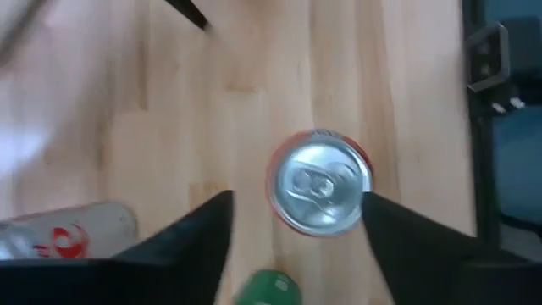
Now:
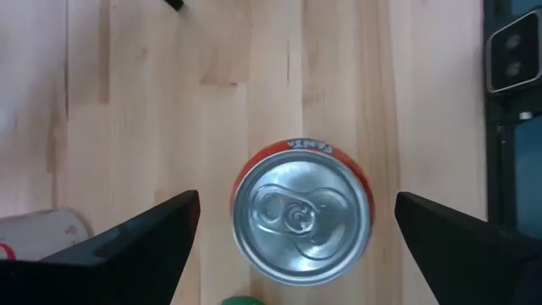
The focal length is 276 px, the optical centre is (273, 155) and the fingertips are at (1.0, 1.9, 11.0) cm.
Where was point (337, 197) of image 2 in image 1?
[347, 170]
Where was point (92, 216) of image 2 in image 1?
[137, 206]
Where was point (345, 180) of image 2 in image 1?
[353, 158]
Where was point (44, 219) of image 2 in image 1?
[99, 210]
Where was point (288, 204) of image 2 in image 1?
[312, 176]
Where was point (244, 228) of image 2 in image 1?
[281, 197]
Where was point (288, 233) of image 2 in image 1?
[313, 198]
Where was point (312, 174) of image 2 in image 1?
[329, 154]
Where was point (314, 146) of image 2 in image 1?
[328, 134]
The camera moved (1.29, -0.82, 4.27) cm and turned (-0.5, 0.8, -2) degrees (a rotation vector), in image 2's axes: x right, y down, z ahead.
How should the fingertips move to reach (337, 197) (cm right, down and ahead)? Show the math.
In image 1: (347, 170)
Lens distortion: small
Corrected for the turn = (347, 170) rotated by (0.5, -0.8, 2) degrees = (342, 170)
Disparity in y = 170 - 197 = -27 px
Pixels from centre = 170 - 155 = 15 px
Depth = (focal length · move down - pixels from centre · move ahead) / disparity = (276 · (-0.82) - 15 · 4.27) / (-27) = (-226.32 - 64.05) / (-27) = -290.37 / (-27) = 10.8 cm
Right of the camera = (x - centre x) · depth / focal length = (337 - 273) · 10.8 / 276 = 2.5 cm
Down from the camera = (y - centre y) · depth / focal length = (197 - 155) · 10.8 / 276 = 1.6 cm
Offset = (right, down, depth) - fingertips = (2.5, 1.6, 10.8) - (1.0, 1.9, 11.0) = (1.5, -0.3, -0.2) cm
Between the fingers? yes
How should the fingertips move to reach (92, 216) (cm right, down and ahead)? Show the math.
In image 1: (137, 206)
Lens distortion: small
Corrected for the turn = (137, 206) rotated by (0.5, -0.8, 2) degrees = (131, 199)
Disparity in x = 131 - 92 = 39 px
Pixels from centre = 131 - 273 = -142 px
Depth = (focal length · move right - pixels from centre · move ahead) / disparity = (276 · 1.29 - (-142) · 4.27) / 39 = (356.04 - (-606.34)) / 39 = 962.38 / 39 = 24.7 cm
Right of the camera ≈ -16.4 cm
Down from the camera ≈ 5.6 cm
Offset = (right, down, depth) - fingertips = (-16.4, 5.6, 24.7) - (1.0, 1.9, 11.0) = (-17.4, 3.7, 13.7) cm
Between the fingers? no
